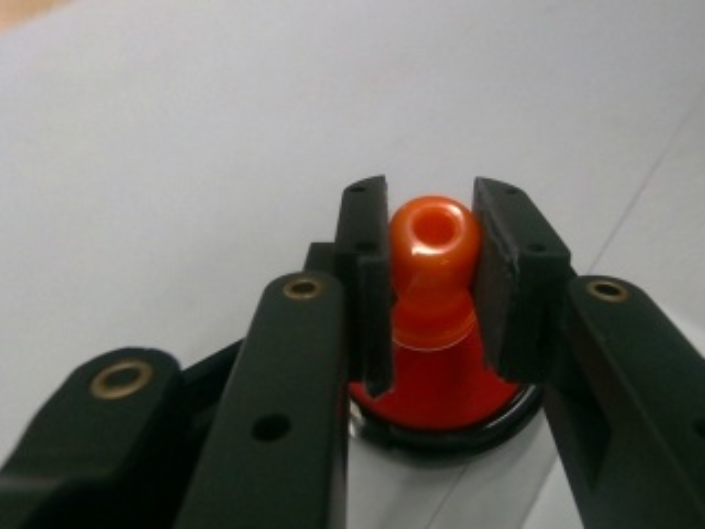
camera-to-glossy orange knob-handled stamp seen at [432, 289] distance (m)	0.10
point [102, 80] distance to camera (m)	0.22
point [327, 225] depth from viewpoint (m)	0.17
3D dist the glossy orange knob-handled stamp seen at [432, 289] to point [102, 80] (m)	0.20
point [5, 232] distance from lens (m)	0.17
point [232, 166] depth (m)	0.19
